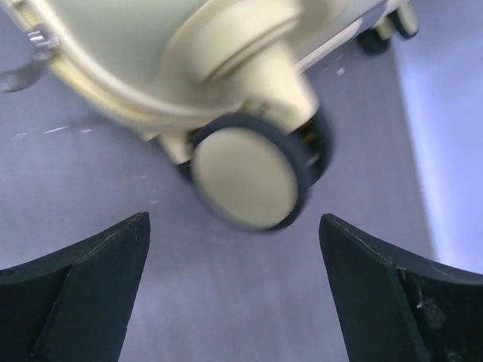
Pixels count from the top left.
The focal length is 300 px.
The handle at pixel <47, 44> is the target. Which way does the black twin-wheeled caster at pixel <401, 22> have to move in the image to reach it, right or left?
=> Left
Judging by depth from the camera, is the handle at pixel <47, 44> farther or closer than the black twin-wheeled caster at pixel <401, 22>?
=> Closer
